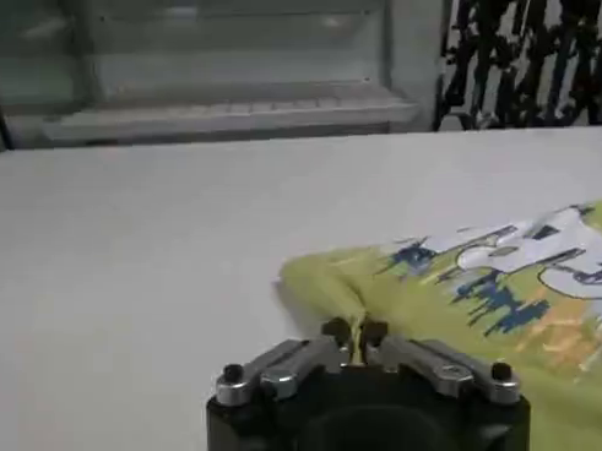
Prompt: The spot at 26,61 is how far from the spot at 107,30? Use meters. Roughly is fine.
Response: 0.3 m

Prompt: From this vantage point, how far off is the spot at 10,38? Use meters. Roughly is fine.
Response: 0.9 m

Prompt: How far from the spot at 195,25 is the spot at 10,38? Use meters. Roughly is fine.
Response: 0.5 m

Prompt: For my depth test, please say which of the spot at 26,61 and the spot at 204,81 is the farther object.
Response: the spot at 204,81

